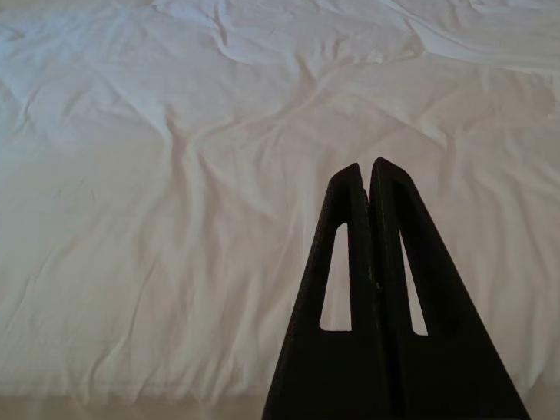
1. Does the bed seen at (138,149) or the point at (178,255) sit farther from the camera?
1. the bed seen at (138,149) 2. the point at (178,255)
1
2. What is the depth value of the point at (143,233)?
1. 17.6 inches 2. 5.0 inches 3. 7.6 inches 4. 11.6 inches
1
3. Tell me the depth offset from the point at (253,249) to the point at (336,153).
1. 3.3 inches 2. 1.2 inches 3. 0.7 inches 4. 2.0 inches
1
